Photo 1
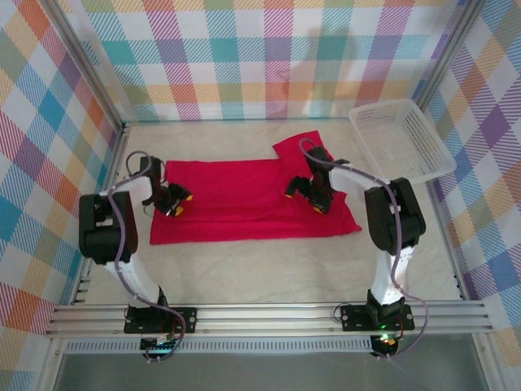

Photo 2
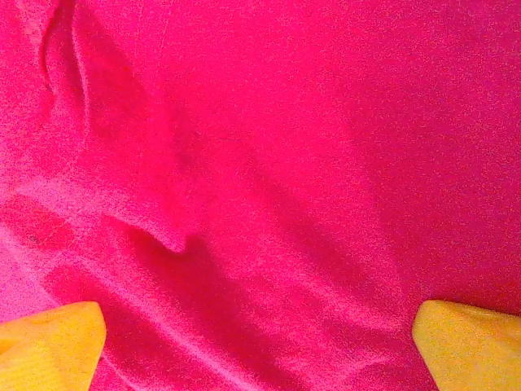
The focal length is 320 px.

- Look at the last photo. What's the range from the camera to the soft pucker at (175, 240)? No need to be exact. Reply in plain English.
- The soft pucker at (175, 240) has a depth from the camera of 10 cm.
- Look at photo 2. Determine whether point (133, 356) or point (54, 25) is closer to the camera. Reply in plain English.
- Between point (54, 25) and point (133, 356), the nearer to the camera turns out to be point (54, 25).
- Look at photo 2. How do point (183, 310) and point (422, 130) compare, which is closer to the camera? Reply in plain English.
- Weighing point (183, 310) against point (422, 130) for camera distance, the nearer is point (422, 130).
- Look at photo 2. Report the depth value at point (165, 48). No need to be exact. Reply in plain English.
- The estimated depth of point (165, 48) from the camera is 9 cm.
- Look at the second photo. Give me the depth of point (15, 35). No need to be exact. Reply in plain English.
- Point (15, 35) is at a depth of 9 cm.
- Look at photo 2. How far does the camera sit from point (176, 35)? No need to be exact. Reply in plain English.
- The range from the camera to point (176, 35) is 8 cm.
